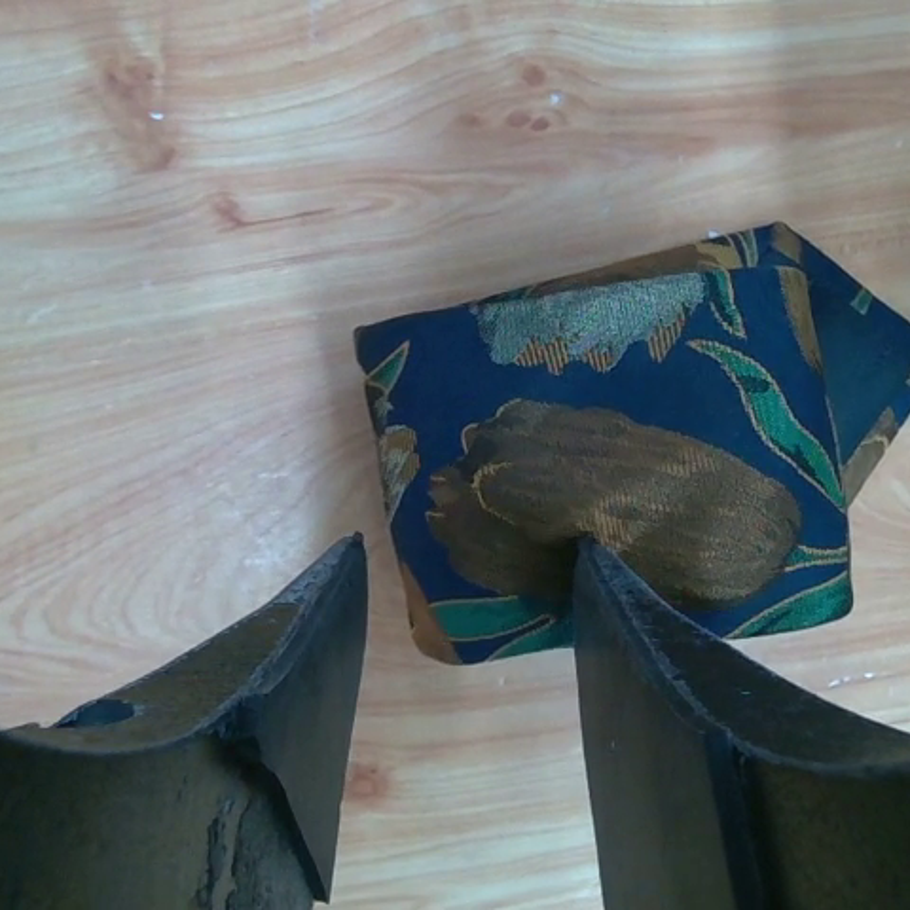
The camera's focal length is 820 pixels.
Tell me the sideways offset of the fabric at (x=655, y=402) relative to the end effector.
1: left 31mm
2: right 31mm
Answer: 2
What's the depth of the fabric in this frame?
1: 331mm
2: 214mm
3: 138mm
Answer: 3
